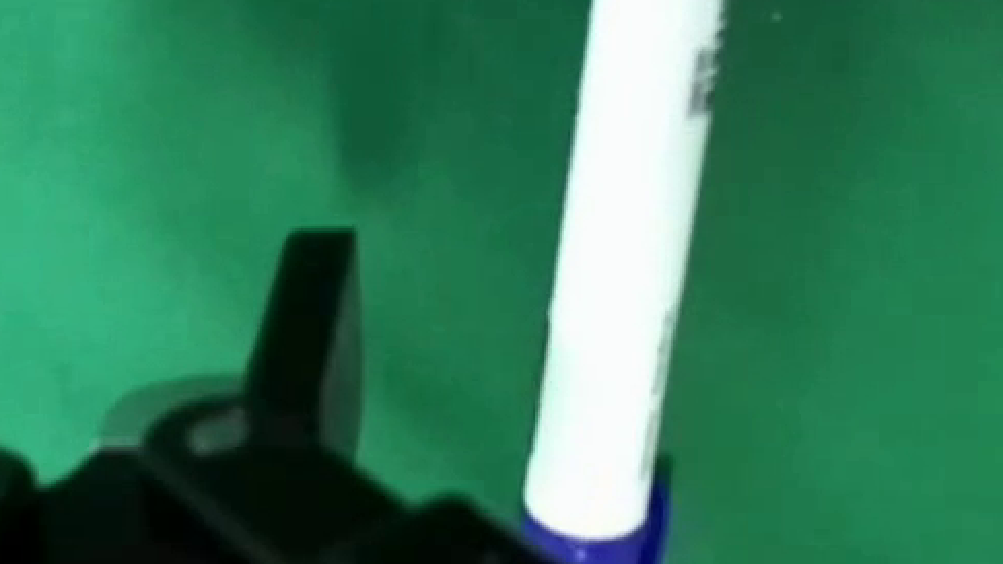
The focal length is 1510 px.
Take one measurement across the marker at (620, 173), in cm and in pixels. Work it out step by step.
Physical size ≈ 1.5 cm
Opposite edges: (568, 167), (699, 184)
Size in pixels = √((699 − 568)² + (184 − 167)²) = 132 px
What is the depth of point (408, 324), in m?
0.189
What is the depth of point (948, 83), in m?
0.182
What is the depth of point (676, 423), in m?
0.198
